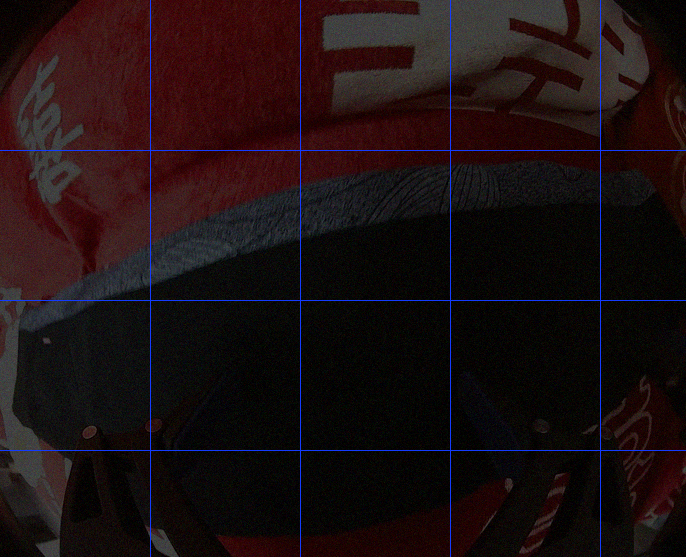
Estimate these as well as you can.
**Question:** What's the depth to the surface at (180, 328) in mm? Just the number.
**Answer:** 156

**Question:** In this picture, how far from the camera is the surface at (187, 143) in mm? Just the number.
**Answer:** 154

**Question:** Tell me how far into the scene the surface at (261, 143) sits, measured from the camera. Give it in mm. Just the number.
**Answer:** 174

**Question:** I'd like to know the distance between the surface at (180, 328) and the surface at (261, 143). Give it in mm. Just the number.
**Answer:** 150

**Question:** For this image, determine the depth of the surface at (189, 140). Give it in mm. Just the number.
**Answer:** 151

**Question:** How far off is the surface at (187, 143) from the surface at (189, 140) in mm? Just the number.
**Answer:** 5

